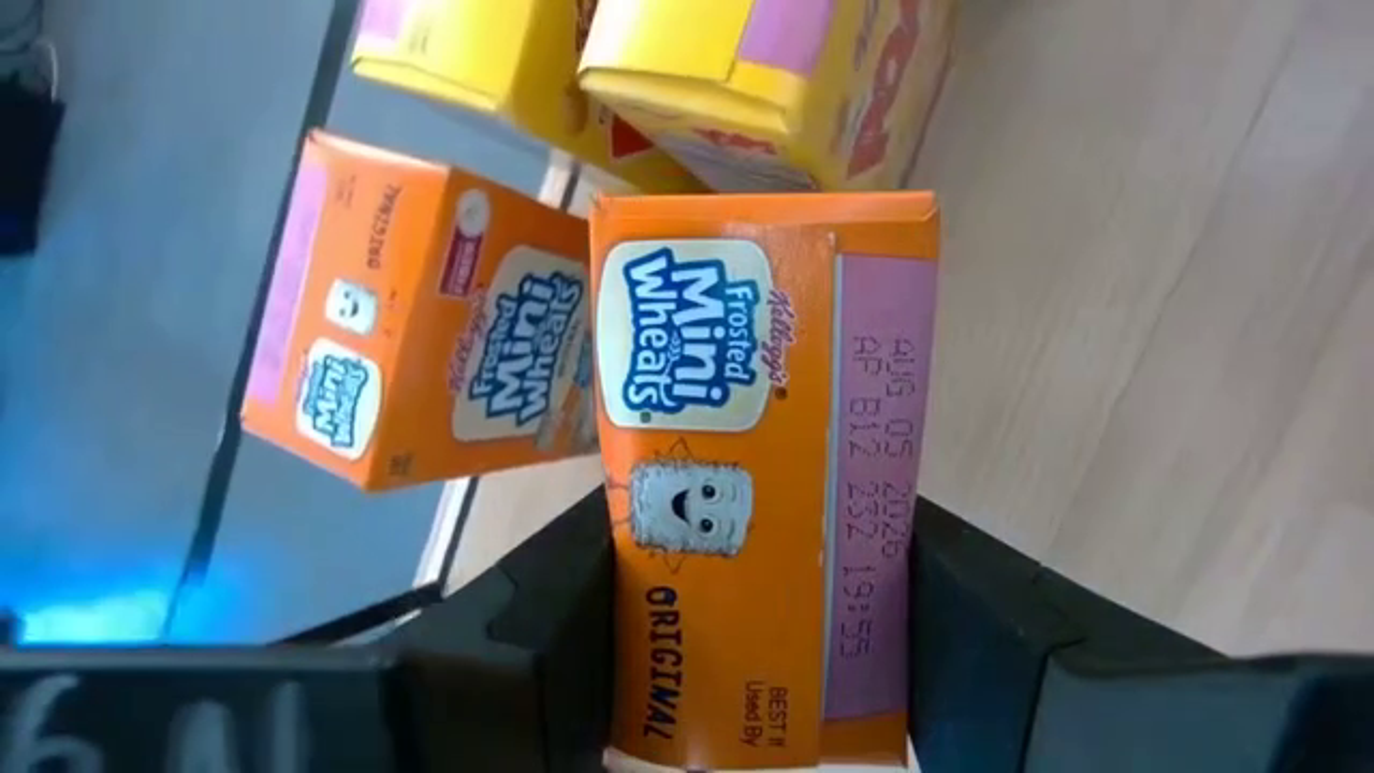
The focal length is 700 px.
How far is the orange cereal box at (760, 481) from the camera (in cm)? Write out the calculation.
Real span ≈ 3.7 cm
Edge pixels: (606, 484), (916, 478)
Span in the image = sqrt((916 - 606)^2 + (484 - 478)^2) = 310 px
Distance = focal length * real span / span in the image = 700 * 3.7 / 310 = 8.4 cm
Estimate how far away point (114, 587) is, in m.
1.849
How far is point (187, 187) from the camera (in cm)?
170.2
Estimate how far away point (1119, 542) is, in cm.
23.8
